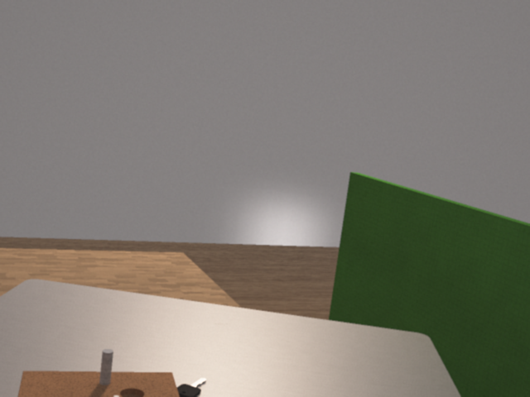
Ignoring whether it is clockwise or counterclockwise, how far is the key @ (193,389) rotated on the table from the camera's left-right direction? Approximately 66°
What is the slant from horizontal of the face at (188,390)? Approximately 1°
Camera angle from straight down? Approximately 81°
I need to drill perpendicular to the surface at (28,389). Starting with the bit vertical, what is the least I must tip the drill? Approximately 0°
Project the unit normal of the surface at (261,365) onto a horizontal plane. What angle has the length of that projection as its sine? Approximately 0°
